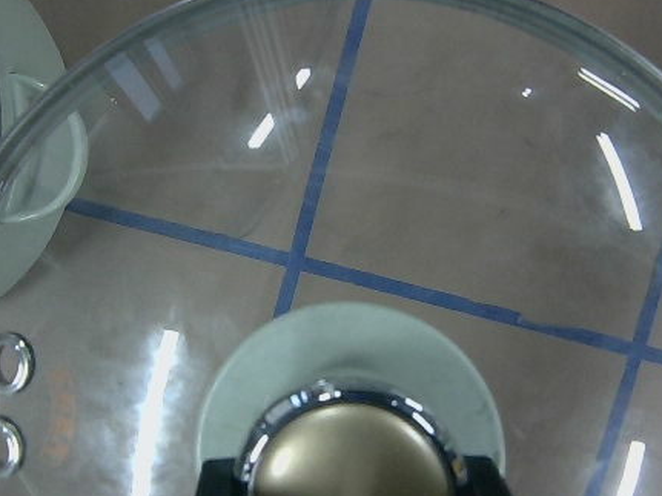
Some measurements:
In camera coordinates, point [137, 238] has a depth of 17 inches.
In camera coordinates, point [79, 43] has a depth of 18 inches.
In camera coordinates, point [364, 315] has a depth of 6 inches.
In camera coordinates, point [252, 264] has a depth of 18 inches.
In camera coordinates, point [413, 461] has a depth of 5 inches.
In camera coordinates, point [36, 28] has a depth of 15 inches.
